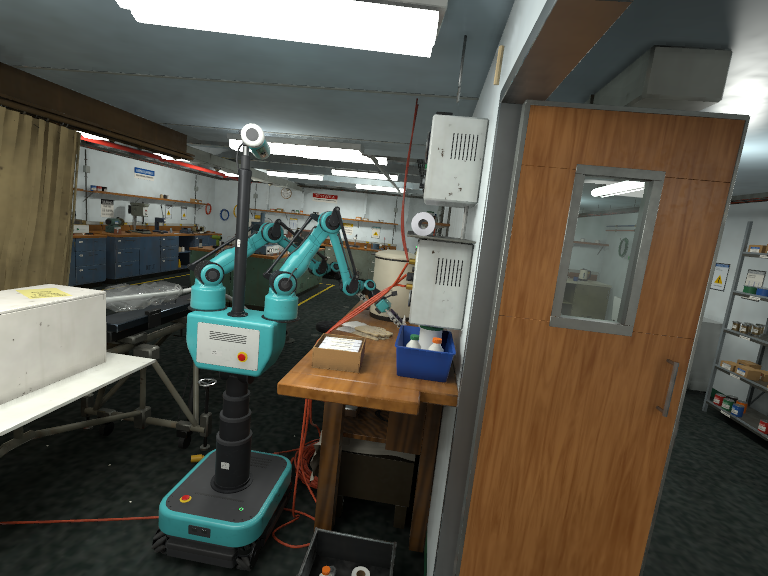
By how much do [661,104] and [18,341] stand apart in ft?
8.501

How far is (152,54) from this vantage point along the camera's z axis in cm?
183.4

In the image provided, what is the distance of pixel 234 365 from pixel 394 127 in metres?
1.893

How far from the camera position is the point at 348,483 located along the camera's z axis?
206.3cm

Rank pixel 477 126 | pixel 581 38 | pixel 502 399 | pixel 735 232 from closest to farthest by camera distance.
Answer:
pixel 581 38
pixel 502 399
pixel 477 126
pixel 735 232

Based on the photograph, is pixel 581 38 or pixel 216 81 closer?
pixel 581 38

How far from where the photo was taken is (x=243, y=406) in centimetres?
184.8

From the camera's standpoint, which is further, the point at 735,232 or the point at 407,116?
the point at 735,232

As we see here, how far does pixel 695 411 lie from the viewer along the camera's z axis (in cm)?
406.0

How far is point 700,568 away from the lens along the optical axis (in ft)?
6.593

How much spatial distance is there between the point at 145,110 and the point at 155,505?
2715 mm

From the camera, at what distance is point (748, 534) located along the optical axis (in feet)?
7.543

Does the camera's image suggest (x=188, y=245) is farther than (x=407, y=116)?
Yes

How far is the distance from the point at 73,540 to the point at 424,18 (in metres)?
2.531

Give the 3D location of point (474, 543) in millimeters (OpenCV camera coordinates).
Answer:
(287, 811, 1254)

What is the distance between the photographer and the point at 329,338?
5.041 feet

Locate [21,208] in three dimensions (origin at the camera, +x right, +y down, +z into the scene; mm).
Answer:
(-2265, -497, 2467)

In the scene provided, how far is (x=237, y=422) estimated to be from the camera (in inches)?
72.09

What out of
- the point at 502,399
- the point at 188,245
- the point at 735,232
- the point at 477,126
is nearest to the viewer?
the point at 502,399

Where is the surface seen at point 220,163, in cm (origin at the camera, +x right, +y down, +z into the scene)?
(-274.7, -209.2, 663.5)

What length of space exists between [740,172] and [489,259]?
3268 millimetres

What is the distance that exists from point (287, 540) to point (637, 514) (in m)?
1.532

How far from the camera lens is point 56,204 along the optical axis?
8.746 ft
